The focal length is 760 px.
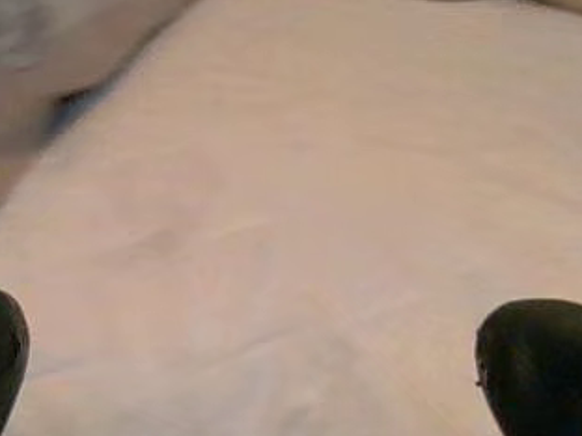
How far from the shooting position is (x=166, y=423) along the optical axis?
0.383 m

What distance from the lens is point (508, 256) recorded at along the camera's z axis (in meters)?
0.560

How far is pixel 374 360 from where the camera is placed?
0.435 m

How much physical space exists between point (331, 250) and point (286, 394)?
13.6 cm

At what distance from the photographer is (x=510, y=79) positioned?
921mm

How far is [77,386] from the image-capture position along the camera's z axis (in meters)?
0.380

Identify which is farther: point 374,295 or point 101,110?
point 101,110

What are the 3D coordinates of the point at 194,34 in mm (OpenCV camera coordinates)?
(-114, -212, 882)

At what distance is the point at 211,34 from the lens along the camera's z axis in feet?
2.919

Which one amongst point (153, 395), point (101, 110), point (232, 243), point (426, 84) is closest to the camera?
point (153, 395)

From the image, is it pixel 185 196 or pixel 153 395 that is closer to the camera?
pixel 153 395

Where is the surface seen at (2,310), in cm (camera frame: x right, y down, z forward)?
(-3.6, 1.2, 9.2)

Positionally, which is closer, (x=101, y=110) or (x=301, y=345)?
(x=301, y=345)

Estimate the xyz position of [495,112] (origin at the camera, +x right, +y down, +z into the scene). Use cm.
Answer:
(21.0, -10.9, 83.6)

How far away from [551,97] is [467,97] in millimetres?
108

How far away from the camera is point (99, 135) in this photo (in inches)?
24.41

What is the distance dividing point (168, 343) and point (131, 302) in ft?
0.124

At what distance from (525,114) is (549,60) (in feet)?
0.613

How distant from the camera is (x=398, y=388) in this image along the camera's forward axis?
42.1 cm

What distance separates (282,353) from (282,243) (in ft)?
0.354

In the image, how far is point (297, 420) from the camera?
1.315ft

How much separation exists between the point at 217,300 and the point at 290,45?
511 mm

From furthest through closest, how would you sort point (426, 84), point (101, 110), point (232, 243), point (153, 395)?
1. point (426, 84)
2. point (101, 110)
3. point (232, 243)
4. point (153, 395)
